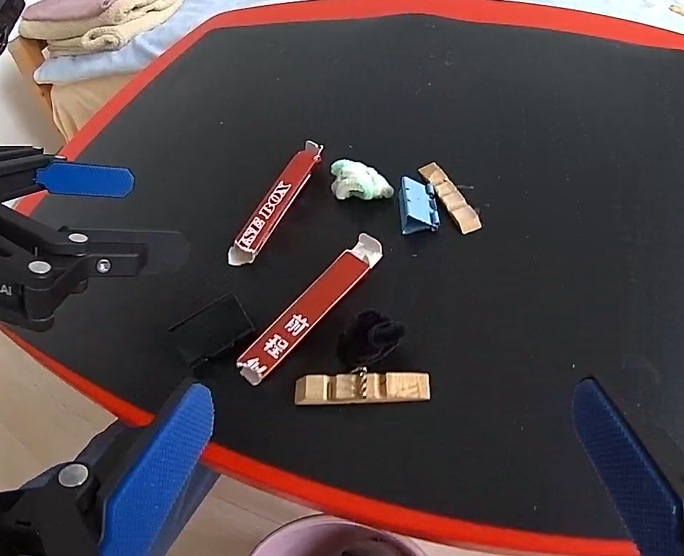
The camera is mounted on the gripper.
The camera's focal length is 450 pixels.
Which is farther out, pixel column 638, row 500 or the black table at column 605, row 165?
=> The black table at column 605, row 165.
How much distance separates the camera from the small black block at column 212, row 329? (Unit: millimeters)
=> Around 218 millimeters.
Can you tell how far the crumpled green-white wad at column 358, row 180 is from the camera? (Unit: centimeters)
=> Around 25.2 centimeters.
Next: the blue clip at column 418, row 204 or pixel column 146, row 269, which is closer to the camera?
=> Pixel column 146, row 269.
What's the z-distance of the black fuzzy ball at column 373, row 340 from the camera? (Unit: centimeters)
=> Around 18.3 centimeters.
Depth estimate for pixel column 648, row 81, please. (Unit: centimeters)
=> Around 29.3 centimeters.
